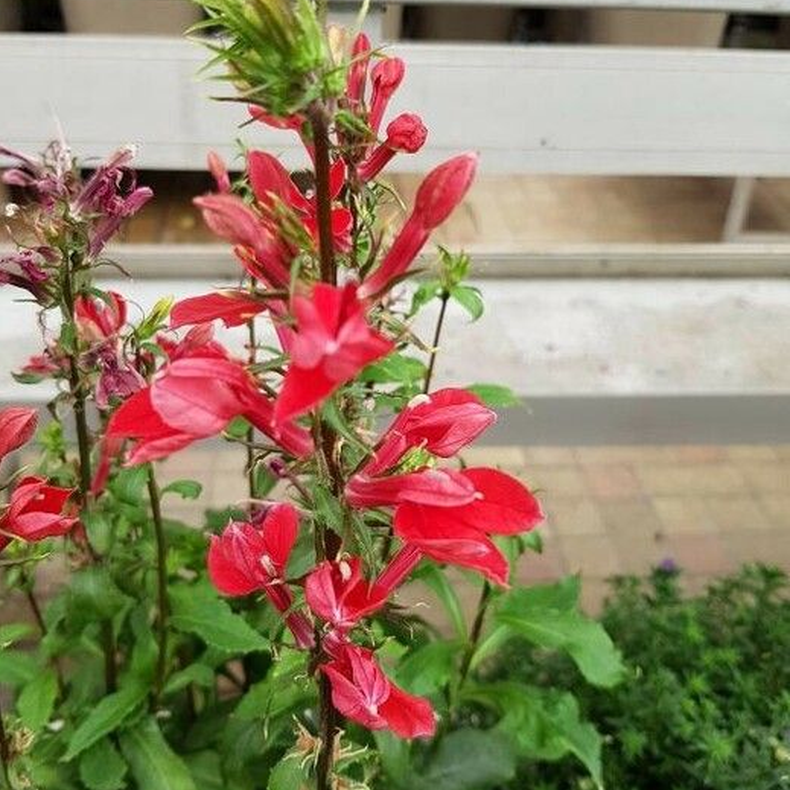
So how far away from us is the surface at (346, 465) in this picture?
14.4 in

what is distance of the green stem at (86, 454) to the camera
18.4 in

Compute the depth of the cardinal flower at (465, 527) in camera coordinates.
13.5 in

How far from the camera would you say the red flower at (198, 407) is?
13.1 in

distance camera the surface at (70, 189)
17.4 in

